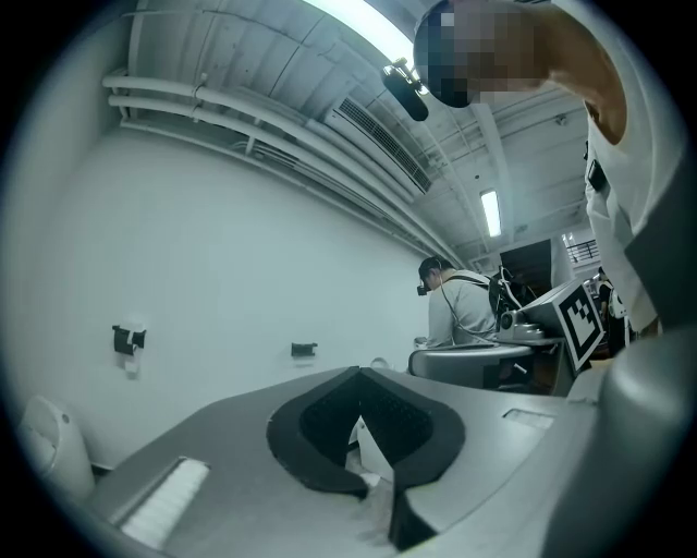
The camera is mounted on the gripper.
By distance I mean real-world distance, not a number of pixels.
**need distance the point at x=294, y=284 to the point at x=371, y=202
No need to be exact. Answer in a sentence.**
Measured in 3D, the distance from the point at x=294, y=284 to the point at x=371, y=202 is 4 ft.

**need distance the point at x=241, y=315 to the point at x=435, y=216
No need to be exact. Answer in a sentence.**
Measured in 3D, the distance from the point at x=241, y=315 to the point at x=435, y=216 is 9 ft.

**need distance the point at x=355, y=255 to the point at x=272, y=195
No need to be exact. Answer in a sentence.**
Measured in 3D, the distance from the point at x=355, y=255 to the point at x=272, y=195 is 3 ft.

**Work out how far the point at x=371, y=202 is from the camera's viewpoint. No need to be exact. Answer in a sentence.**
The camera is separated from the point at x=371, y=202 by 5 ft.

